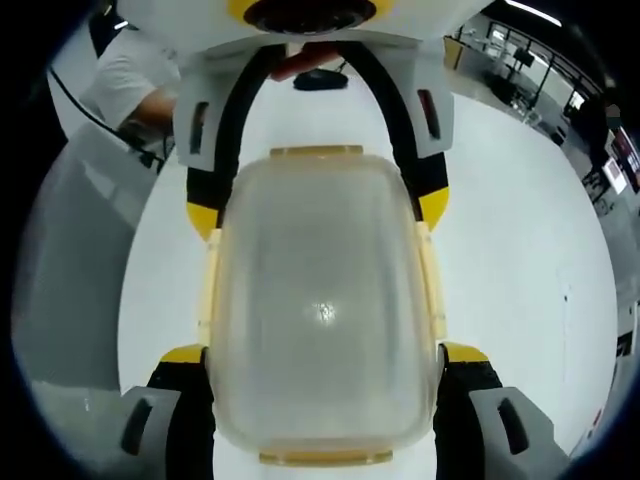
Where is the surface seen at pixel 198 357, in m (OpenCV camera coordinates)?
(-0.073, 0.065, 0.096)

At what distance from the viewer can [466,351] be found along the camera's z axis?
0.330 feet

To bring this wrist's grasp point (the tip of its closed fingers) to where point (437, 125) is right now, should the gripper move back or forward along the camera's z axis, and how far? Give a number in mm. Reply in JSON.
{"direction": "back", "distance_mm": 55}

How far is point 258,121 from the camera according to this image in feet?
0.86

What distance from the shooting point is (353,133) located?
245 millimetres

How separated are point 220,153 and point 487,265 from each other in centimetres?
24.3

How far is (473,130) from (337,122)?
26.1cm

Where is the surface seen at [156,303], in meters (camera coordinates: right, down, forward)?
(-0.166, 0.057, 0.158)

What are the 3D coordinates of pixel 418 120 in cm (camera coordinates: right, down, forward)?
(4.0, -5.3, 7.1)

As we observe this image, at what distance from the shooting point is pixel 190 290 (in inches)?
6.46

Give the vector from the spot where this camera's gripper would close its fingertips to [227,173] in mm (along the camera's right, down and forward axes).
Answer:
(-60, -93, -32)

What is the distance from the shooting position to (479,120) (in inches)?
11.68

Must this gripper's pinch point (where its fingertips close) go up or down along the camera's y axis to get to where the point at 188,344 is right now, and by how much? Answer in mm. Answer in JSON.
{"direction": "down", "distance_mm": 31}

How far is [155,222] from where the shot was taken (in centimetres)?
19.6

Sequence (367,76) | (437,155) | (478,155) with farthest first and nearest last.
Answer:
1. (478,155)
2. (437,155)
3. (367,76)

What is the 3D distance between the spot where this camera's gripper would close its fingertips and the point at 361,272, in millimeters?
63

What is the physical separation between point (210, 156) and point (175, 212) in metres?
0.17

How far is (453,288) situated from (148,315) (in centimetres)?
29.6

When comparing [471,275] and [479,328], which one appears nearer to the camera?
[479,328]

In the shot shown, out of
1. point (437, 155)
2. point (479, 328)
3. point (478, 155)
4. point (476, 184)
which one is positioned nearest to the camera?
point (437, 155)

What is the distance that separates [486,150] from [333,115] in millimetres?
261

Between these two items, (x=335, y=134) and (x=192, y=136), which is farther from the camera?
(x=335, y=134)

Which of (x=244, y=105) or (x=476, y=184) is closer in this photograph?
(x=244, y=105)

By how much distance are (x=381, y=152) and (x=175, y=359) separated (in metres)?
0.28

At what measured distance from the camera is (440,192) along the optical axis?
0.328 ft

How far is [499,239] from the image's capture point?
0.18 meters

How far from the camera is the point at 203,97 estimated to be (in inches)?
2.37
